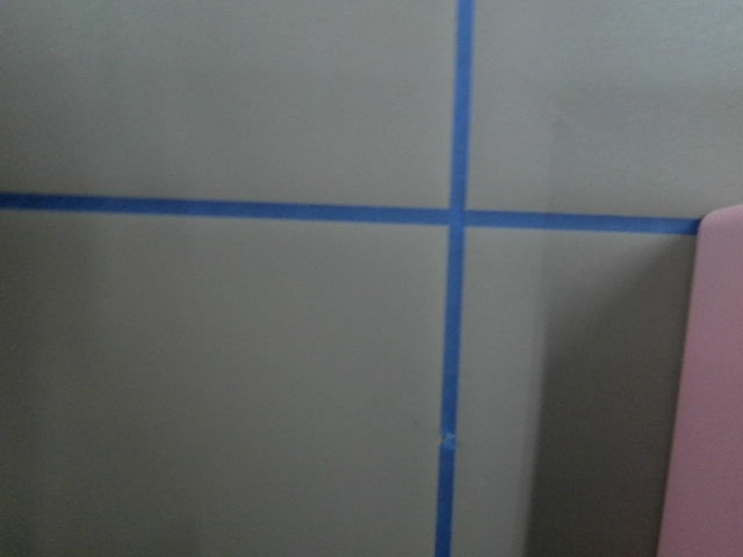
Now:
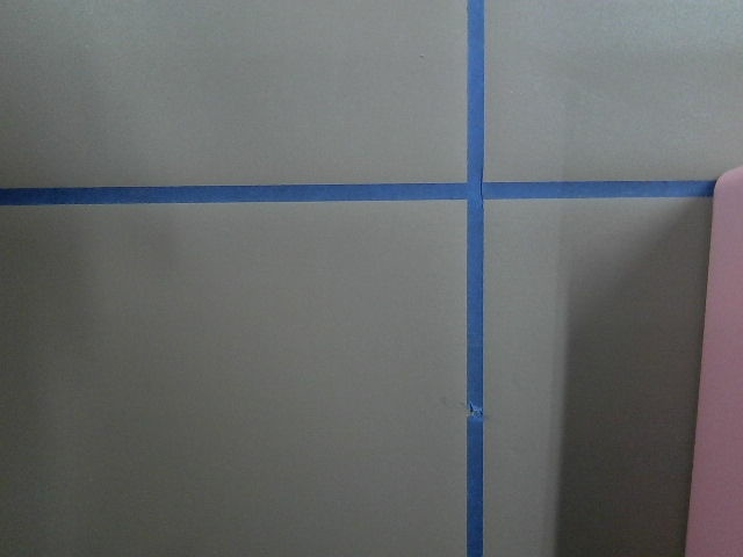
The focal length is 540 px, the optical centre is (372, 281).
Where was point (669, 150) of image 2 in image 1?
[655, 185]
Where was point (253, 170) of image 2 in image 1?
[235, 187]
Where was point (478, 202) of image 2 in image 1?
[459, 229]
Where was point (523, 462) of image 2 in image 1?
[493, 490]
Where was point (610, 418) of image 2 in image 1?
[582, 451]
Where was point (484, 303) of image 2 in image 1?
[461, 330]
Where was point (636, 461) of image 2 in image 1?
[607, 495]
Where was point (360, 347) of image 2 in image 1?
[335, 368]
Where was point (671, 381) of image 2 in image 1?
[646, 417]
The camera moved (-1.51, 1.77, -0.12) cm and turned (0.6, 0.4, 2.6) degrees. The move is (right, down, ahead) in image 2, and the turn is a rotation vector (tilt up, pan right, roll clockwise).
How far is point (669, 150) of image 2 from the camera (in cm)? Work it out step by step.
Same point in image 1: (655, 185)
Lens distortion: small
Corrected for the turn = (655, 185) rotated by (-0.6, -0.4, -2.6) degrees = (645, 179)
Shift in y = 179 - 150 = 29 px
Pixels from centre = 179 - 281 = -102 px
Depth = (focal length * move down - pixels from centre * move ahead) / shift = (540 * 1.77 - (-102) * (-0.12)) / 29 = (955.8 - 12.24) / 29 = 943.56 / 29 = 32.5 cm
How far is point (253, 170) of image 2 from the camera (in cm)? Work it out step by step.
Same point in image 1: (235, 187)
Lens distortion: small
Corrected for the turn = (235, 187) rotated by (-0.6, -0.4, -2.6) degrees = (227, 199)
Shift in y = 199 - 170 = 29 px
Pixels from centre = 199 - 281 = -82 px
Depth = (focal length * move down - pixels from centre * move ahead) / shift = (540 * 1.77 - (-82) * (-0.12)) / 29 = (955.8 - 9.84) / 29 = 945.96 / 29 = 32.6 cm
